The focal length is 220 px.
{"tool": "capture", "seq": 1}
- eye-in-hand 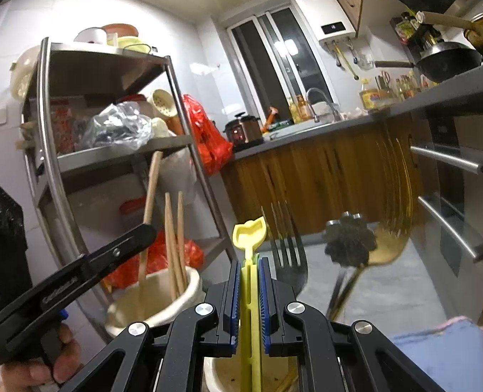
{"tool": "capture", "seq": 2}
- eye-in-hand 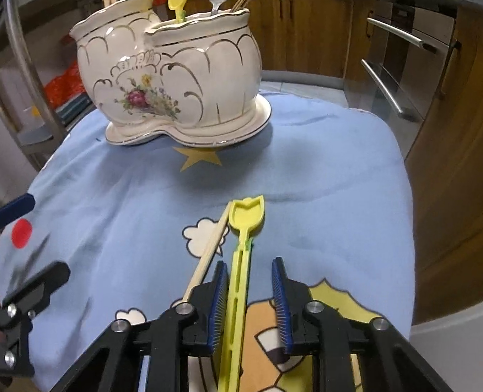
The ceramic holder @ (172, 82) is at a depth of 131 mm.
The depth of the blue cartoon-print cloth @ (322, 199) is 151 mm.
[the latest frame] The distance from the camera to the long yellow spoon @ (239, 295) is 112 mm.
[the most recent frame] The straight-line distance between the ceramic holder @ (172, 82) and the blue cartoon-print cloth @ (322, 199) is 134 mm.
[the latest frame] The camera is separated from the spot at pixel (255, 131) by 175 mm.
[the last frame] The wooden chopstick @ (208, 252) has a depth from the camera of 135 mm.
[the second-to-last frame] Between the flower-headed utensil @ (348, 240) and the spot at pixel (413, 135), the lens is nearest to the flower-headed utensil @ (348, 240).
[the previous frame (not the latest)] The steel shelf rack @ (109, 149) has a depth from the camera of 484 mm.
